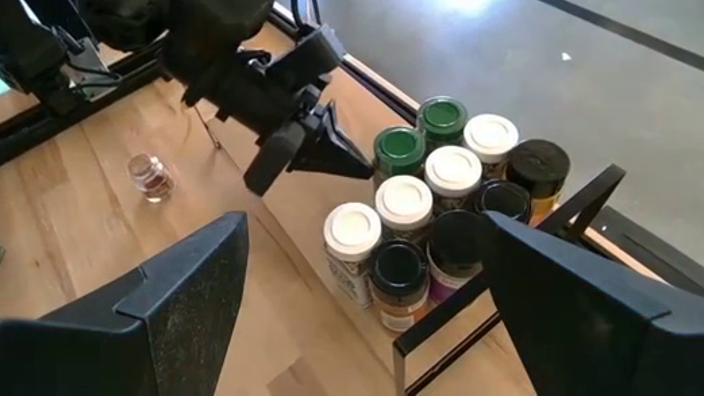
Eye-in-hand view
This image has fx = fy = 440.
Judging by the image, how wide do you think the white lid near x=453, y=166 is in m?
0.044

